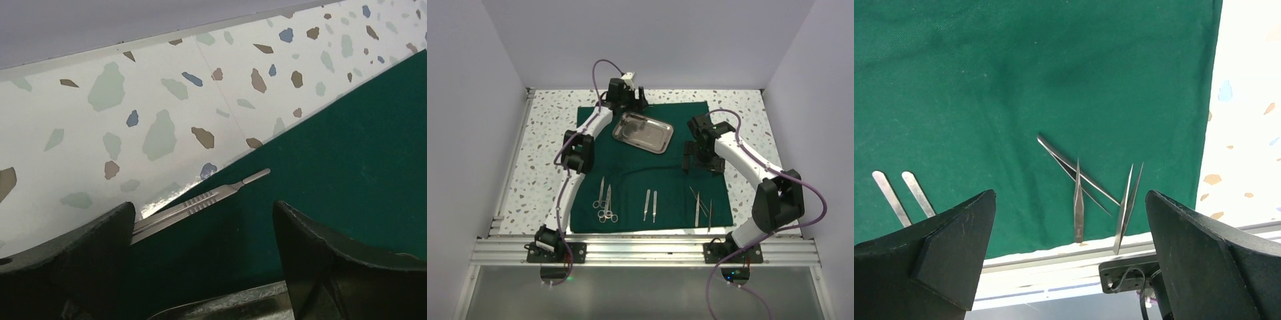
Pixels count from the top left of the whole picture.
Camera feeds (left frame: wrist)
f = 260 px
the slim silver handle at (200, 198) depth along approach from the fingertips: 0.5 inches
